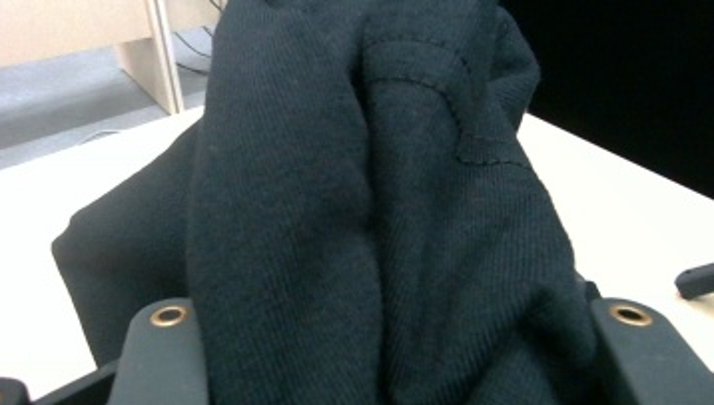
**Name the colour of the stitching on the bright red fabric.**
The fabric is dark, nearly black, not red; its stitching is dark too.

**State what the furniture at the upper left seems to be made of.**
Light-coloured wood or wood-effect board.

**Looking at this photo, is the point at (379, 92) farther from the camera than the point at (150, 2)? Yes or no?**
no

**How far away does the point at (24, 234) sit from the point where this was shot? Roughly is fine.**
about 13 inches

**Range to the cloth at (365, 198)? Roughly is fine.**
about 3 inches

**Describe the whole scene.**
A dark, ribbed piece of fabric with visible stitching is bunched up in front of the camera, above a white tabletop. Two grey gripper fingers with brass-coloured rings reach in from the bottom corners. Behind the table are a grey floor, some light wooden furniture and a very dark area at the upper right.

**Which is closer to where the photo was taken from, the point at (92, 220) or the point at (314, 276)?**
the point at (314, 276)

